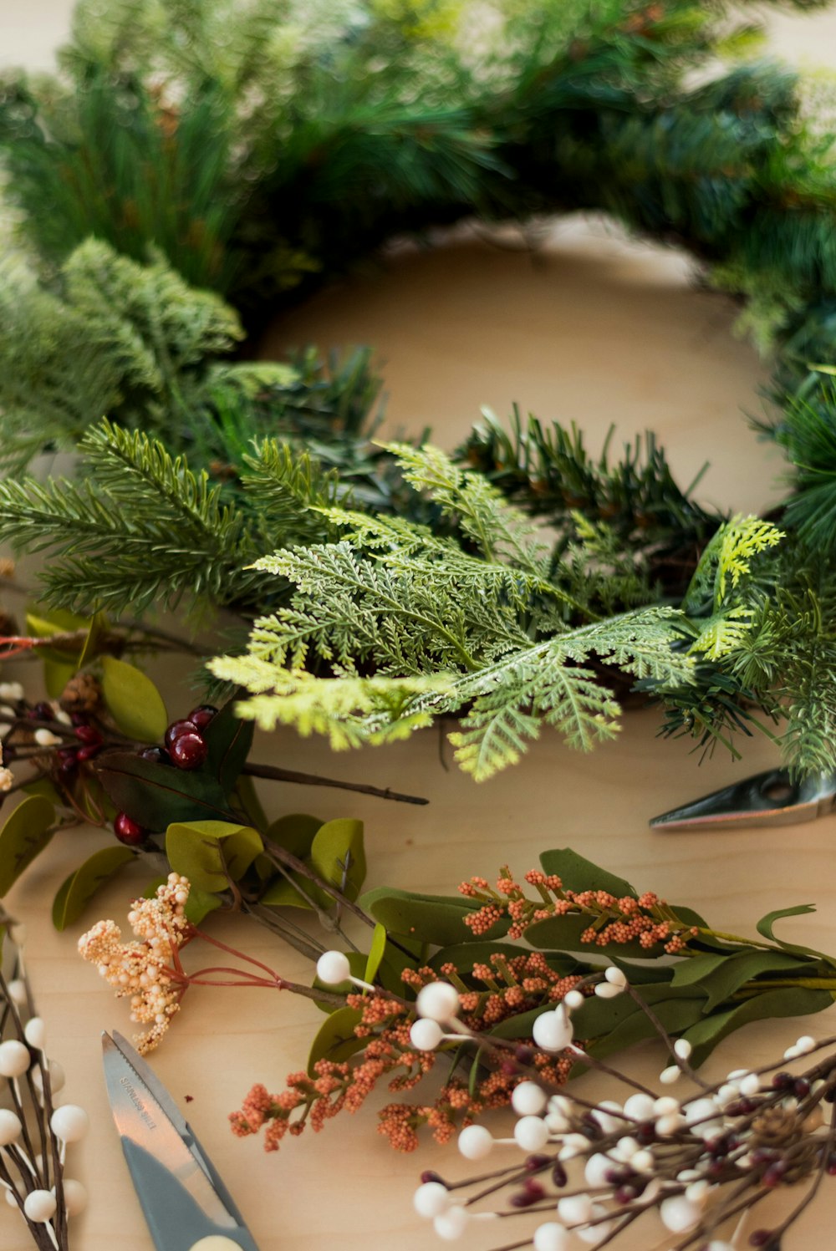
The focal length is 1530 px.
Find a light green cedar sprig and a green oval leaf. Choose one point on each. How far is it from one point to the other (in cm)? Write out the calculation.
Light green cedar sprig: pixel (446, 632), depth ≈ 44.1 cm
Green oval leaf: pixel (425, 916), depth ≈ 47.0 cm
Difference in the image plane ≈ 8.7 cm
Depth difference = 47.0 - 44.1 = 2.9 cm
Distance = sqrt(difference in the image plane^2 + depth difference^2) = sqrt(8.7^2 + 2.9^2) = 9.2 cm
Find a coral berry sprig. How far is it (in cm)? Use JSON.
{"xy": [578, 903], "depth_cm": 45.4}
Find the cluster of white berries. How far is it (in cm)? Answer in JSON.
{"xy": [524, 1101], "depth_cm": 41.4}
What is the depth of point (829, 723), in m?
0.446
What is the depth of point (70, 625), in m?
0.558
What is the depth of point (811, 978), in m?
0.471
